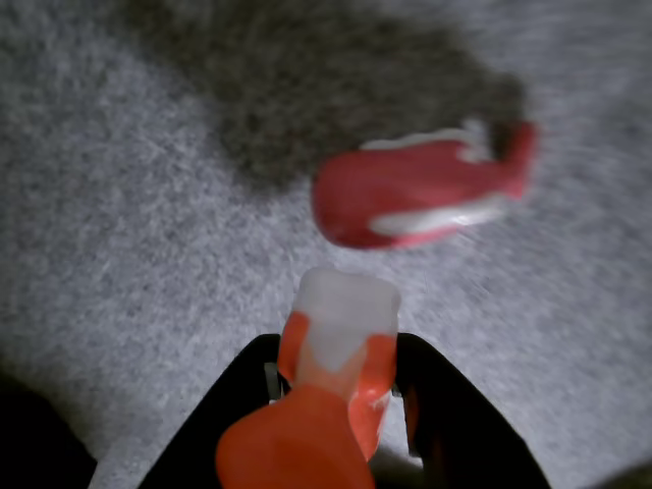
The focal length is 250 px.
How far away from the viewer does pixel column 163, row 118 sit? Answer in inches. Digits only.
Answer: 4.7
